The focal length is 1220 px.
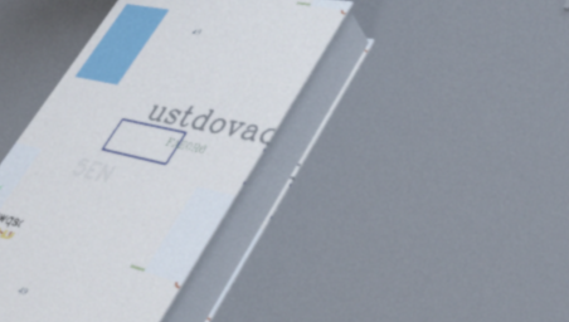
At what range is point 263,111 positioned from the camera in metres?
0.48

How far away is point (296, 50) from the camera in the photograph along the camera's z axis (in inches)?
19.30

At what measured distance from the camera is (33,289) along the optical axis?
47.3 cm

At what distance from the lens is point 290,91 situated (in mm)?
478

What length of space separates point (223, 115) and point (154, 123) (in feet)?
0.11

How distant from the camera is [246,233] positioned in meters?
0.47

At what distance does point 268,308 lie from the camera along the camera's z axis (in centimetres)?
45.0

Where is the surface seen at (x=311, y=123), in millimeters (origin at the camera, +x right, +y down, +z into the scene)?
(11, -15, 488)

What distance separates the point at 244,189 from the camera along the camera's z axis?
0.46 metres

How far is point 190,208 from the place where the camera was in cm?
46.3

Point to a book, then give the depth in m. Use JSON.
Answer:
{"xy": [140, 190], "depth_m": 0.481}

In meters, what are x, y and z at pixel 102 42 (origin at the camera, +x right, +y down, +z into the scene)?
(-0.081, -0.053, 0.549)
